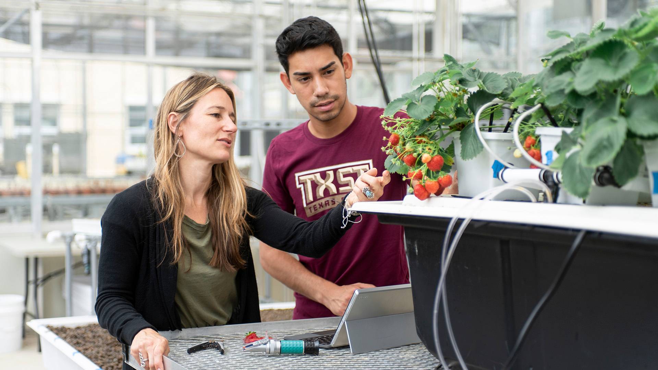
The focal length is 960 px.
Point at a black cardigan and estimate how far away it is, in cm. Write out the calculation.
Position in the image: (156, 282)
Opposite edges: (99, 278), (350, 224)
Span in the image = √((350 − 99)² + (278 − 224)²) = 257 px
True span ≈ 71.4 cm
Depth = focal length × true span / span in the image = 960 × 71.4 / 257 = 266.7 cm
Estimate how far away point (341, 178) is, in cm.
317.8
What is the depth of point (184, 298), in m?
2.714
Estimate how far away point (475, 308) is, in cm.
196.3
